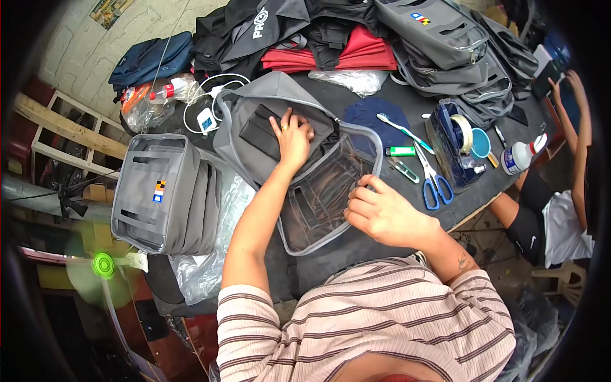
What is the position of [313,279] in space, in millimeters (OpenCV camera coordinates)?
(30, 216, 437)

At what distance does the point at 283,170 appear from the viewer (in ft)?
1.297

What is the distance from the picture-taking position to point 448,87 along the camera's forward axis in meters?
0.346

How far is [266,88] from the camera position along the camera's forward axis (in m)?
0.361

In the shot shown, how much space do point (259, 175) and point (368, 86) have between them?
0.392 metres

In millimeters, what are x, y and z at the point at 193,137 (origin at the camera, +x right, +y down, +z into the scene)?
(-400, -192, 626)

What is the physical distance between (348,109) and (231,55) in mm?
424

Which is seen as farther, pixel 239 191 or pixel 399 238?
pixel 239 191

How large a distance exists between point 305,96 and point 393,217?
0.286 m

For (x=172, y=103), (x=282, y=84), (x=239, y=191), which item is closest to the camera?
(x=282, y=84)

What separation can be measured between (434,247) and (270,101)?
447 millimetres

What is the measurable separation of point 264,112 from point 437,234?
42.9cm

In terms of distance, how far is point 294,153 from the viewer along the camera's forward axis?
41.7cm

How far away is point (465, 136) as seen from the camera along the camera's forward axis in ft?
0.980

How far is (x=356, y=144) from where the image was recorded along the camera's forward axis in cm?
30.6

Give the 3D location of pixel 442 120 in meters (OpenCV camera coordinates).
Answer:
(0.322, -0.160, 0.342)

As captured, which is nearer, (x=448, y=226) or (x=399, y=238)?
(x=399, y=238)

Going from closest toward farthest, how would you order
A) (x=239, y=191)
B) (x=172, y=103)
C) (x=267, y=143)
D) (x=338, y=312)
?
(x=338, y=312) < (x=267, y=143) < (x=239, y=191) < (x=172, y=103)

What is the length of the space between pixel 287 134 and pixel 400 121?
30.3 centimetres

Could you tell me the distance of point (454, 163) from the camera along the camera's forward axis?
1.125 ft

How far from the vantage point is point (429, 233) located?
226mm

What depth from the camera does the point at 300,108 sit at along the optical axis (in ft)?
1.480
